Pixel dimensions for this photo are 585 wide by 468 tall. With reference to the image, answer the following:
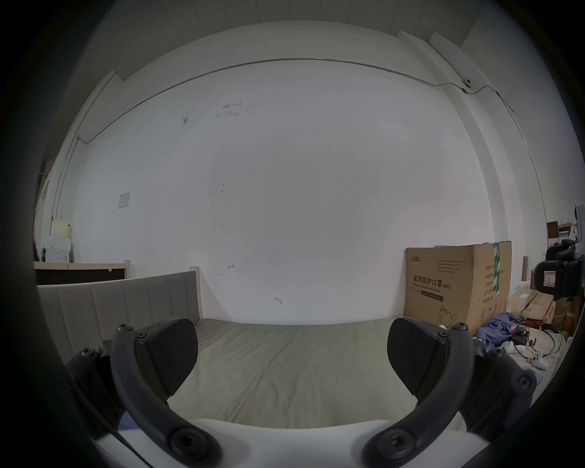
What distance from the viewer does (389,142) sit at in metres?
1.17

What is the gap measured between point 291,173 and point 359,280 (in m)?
0.88

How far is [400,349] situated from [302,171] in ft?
3.99

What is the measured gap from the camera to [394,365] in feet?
0.23

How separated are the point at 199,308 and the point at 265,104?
176.5 centimetres

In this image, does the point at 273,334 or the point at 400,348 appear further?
the point at 273,334

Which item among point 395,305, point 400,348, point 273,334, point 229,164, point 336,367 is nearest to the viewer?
point 400,348

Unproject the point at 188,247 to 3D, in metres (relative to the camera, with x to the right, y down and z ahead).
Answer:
(-0.792, 0.095, 1.155)

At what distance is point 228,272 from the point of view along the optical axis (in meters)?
1.12

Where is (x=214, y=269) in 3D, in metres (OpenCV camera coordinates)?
(-0.556, 0.247, 1.130)

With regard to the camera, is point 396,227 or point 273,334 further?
point 396,227

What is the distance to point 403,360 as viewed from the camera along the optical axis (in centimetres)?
6.3

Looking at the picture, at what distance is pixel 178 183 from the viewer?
1214 millimetres

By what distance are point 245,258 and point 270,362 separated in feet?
2.26

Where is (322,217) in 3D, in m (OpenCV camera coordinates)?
(0.197, -0.115, 1.133)

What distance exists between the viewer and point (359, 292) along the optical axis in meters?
1.07

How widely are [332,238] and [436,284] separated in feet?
2.36

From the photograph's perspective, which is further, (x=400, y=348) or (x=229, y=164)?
(x=229, y=164)

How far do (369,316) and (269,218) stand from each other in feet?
3.20

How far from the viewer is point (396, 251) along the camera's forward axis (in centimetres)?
108.6

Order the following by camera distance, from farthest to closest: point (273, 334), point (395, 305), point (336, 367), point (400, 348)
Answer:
point (395, 305), point (273, 334), point (336, 367), point (400, 348)

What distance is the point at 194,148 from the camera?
1.24 meters

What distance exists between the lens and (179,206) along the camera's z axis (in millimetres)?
1191
